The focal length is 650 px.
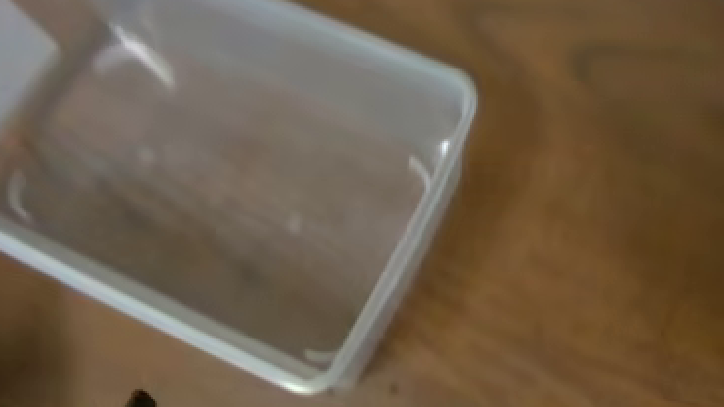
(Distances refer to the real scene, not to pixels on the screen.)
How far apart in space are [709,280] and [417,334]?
0.187 meters

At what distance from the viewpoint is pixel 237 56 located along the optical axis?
44.7 centimetres

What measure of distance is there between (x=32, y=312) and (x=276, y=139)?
19.3cm

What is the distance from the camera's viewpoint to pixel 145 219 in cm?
46.0

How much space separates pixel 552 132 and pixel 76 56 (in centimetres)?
33.8

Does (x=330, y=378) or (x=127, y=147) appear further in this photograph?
(x=127, y=147)

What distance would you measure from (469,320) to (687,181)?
17.3 centimetres

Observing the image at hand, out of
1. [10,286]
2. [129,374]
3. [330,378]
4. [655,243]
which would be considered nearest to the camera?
[330,378]

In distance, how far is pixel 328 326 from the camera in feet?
1.342

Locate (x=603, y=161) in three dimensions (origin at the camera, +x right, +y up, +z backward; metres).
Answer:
(0.163, 0.029, -0.418)

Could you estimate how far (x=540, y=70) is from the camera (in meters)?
0.451

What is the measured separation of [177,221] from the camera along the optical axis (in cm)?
45.6

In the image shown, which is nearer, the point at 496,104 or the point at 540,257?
the point at 540,257

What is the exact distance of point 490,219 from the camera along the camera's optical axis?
16.41 inches

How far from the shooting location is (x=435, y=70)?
0.353 m

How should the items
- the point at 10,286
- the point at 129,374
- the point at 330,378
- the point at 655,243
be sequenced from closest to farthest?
the point at 330,378 < the point at 655,243 < the point at 129,374 < the point at 10,286

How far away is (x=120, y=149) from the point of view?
1.589 ft

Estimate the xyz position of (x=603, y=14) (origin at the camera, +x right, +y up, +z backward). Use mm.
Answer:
(178, 139, -460)

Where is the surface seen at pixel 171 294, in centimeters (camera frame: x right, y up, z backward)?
(-12.1, -6.0, -43.6)

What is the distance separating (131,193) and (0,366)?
0.134 m

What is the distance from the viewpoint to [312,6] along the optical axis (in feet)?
1.654

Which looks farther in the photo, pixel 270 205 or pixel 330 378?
pixel 270 205

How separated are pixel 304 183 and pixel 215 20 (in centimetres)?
11.4
